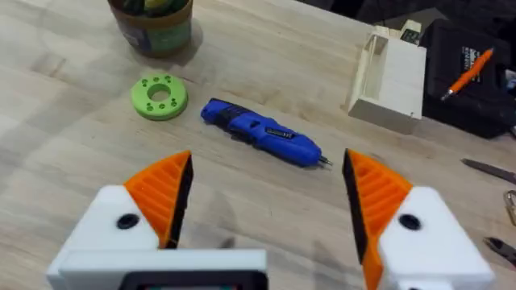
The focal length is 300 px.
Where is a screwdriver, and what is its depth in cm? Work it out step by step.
Position in the image: (262, 133)
Opposite edges: (205, 106), (329, 163)
Apparent span = sqrt((329 - 205)**2 + (163 - 106)**2) = 136 px
Actual span ~ 22.5 cm
Depth = focal length * actual span / apparent span = 300 * 22.5 / 136 = 49.6 cm
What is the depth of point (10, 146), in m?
0.443
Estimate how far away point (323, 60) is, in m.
0.607
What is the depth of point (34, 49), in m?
0.531
